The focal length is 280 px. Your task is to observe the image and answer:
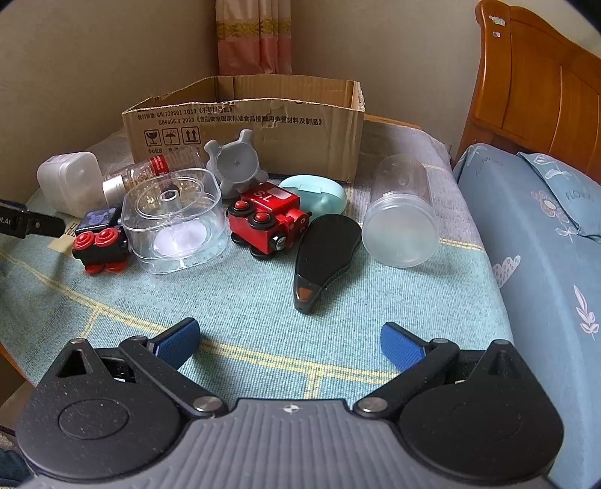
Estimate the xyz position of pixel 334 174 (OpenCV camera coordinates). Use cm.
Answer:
(4.2, -7.8, 25.3)

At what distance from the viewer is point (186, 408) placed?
0.06 meters

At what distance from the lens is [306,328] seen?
0.15 metres

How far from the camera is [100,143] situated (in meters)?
0.36

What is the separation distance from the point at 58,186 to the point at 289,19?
895 mm

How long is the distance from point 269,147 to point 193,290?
15.0cm

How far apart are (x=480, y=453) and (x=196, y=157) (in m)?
0.30

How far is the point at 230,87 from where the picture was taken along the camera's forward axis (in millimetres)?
417

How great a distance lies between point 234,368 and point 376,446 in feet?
0.35

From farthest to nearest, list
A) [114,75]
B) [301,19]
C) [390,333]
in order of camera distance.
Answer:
[301,19], [114,75], [390,333]

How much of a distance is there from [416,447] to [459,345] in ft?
0.44

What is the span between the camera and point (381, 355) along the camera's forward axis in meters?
0.14

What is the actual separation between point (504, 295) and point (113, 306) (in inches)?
26.02

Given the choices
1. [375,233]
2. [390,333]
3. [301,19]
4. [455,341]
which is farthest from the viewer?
[301,19]

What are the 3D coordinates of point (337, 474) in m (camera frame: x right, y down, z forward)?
(0.008, 0.037, 0.037)

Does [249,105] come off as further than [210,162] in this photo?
Yes

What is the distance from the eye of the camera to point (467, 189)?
2.541ft

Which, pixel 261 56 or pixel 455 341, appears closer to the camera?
pixel 455 341

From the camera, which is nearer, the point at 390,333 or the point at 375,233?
the point at 390,333

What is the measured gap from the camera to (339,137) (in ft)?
0.74

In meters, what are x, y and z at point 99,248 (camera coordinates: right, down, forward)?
(-0.135, -0.006, 0.165)

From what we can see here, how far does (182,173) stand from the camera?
214 mm

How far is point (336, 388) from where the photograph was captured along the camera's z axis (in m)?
0.13
